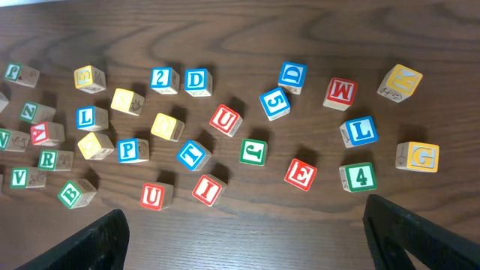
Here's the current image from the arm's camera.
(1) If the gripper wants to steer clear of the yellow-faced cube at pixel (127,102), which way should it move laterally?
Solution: right
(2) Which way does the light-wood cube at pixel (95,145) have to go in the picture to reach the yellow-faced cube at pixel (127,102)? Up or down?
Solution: up
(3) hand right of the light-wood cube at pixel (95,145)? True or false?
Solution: true
